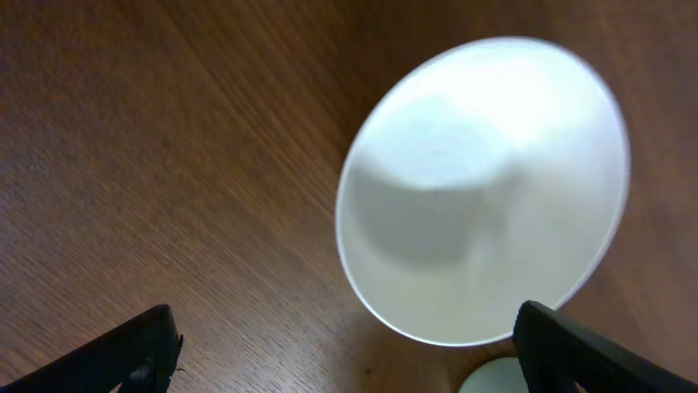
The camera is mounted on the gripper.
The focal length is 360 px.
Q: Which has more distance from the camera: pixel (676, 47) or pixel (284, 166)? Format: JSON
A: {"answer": "pixel (676, 47)"}
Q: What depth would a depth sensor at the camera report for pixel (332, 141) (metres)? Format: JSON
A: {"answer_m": 0.163}
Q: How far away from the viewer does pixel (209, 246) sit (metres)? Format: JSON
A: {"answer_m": 0.163}
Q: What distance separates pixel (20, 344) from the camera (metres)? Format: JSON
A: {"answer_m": 0.157}
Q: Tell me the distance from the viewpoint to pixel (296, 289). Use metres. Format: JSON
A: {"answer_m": 0.178}
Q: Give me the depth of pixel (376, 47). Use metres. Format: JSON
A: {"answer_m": 0.156}
